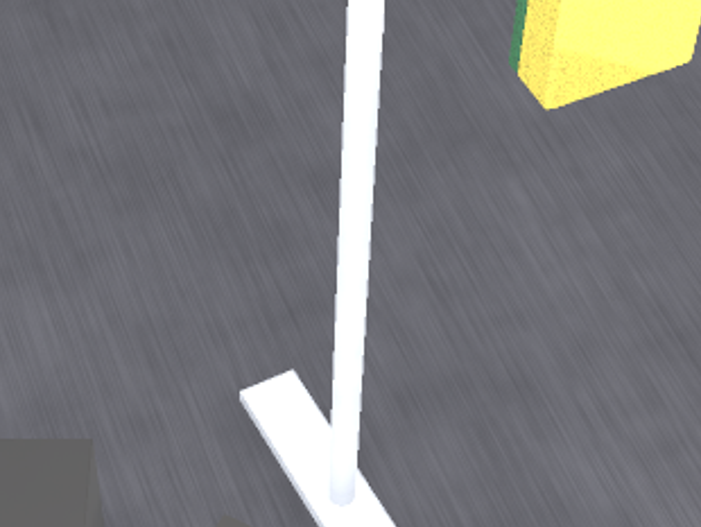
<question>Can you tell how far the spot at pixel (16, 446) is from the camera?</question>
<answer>approximately 81.9 cm</answer>
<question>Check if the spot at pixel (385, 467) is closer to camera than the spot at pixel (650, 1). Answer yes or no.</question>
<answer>no</answer>
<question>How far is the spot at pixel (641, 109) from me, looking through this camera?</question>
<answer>approximately 107.6 cm</answer>
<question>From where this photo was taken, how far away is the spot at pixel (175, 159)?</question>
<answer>approximately 103.6 cm</answer>
